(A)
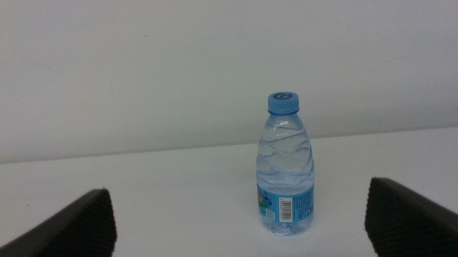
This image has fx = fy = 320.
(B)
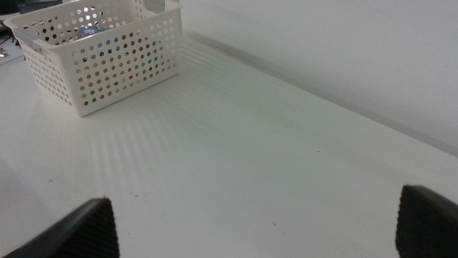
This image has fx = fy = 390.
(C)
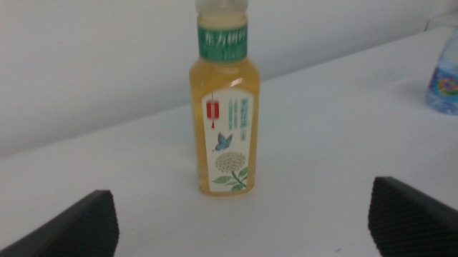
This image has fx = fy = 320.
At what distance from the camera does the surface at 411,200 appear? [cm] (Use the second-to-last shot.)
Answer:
Estimated at 10.9 cm.
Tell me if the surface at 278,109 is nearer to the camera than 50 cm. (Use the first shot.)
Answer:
yes
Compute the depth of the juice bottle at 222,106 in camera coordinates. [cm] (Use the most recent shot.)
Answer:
27.2 cm.
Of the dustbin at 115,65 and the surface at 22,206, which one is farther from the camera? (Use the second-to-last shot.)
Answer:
The dustbin at 115,65 is deeper.
